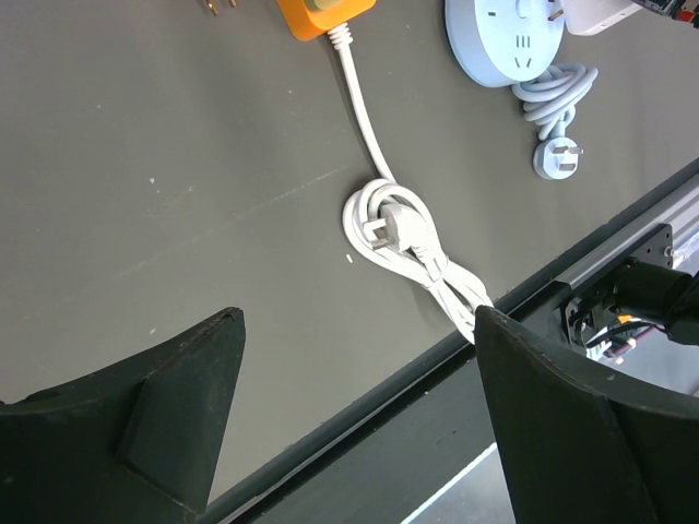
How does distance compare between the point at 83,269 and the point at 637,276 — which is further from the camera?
the point at 637,276

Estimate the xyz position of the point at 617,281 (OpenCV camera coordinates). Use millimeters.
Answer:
(294, 21, 474)

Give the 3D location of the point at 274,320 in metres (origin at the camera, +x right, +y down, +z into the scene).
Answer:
(-0.057, 0.041, 0.304)

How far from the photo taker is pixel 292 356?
31.8cm

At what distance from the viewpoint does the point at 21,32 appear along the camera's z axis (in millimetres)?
203

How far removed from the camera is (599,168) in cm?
43.9

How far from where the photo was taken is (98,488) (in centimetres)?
6.8

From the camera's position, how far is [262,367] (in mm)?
309

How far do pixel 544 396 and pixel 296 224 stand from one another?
225 millimetres

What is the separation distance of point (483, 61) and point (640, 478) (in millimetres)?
304

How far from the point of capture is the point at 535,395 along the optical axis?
3.78 inches

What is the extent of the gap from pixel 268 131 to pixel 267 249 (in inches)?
3.02

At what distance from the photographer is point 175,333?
27.3 cm

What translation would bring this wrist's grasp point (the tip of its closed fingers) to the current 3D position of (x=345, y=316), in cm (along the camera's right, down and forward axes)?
(-0.8, 2.2, 18.3)

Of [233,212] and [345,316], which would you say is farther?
[345,316]

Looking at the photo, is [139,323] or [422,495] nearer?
[139,323]

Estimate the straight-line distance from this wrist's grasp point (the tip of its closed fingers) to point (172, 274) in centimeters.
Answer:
16.2

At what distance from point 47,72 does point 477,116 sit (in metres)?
0.289

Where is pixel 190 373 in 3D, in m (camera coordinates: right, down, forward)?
(-0.040, 0.027, 0.102)

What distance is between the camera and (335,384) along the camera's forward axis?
34.4 centimetres

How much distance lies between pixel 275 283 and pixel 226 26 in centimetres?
16.1

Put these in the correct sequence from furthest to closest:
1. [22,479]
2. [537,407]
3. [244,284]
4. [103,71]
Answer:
[244,284], [103,71], [537,407], [22,479]

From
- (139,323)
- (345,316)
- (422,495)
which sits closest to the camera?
(139,323)

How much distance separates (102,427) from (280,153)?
23.0 centimetres

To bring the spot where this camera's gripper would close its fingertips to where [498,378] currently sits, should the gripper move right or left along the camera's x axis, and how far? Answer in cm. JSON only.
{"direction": "right", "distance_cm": 4.0}

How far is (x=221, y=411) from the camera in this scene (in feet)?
0.407

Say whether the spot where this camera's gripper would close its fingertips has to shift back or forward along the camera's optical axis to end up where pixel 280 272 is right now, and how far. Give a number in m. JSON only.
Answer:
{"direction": "forward", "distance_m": 0.148}
